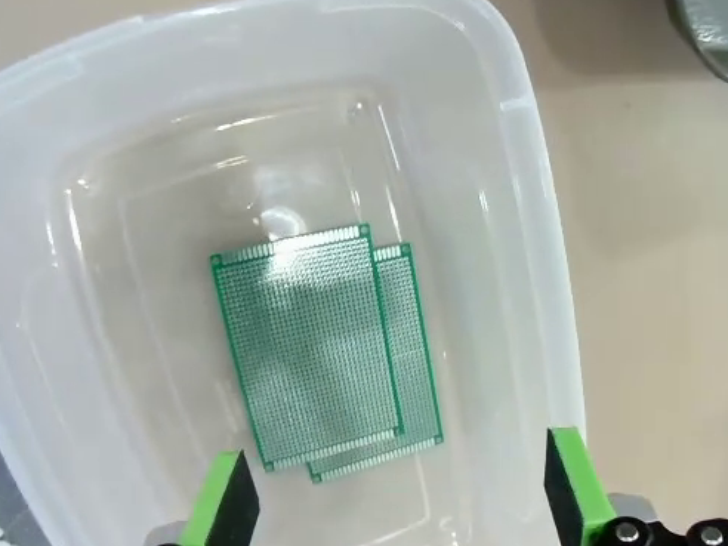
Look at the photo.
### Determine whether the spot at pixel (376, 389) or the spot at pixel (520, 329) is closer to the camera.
spot at pixel (520, 329)

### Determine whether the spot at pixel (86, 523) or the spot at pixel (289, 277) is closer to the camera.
spot at pixel (86, 523)

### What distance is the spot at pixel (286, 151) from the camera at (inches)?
10.2

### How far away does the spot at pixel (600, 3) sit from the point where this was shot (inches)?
11.3

